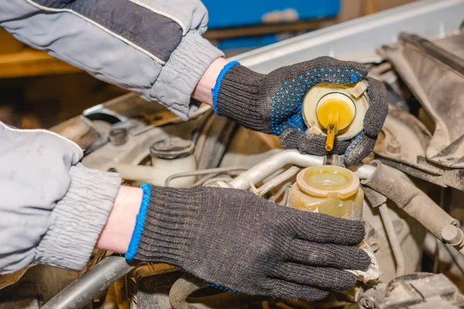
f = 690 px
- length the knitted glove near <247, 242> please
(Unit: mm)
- Estimated 214 millimetres.
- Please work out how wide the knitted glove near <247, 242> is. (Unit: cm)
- That'd be about 8.8 centimetres.
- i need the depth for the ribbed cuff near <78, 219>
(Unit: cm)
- Roughly 60.5 centimetres from the viewpoint.
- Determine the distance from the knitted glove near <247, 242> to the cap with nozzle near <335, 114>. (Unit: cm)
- That's roughly 16.7 centimetres.
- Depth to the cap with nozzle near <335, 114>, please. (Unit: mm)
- The depth is 691 millimetres.
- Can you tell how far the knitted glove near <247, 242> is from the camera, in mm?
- Looks like 617 millimetres.
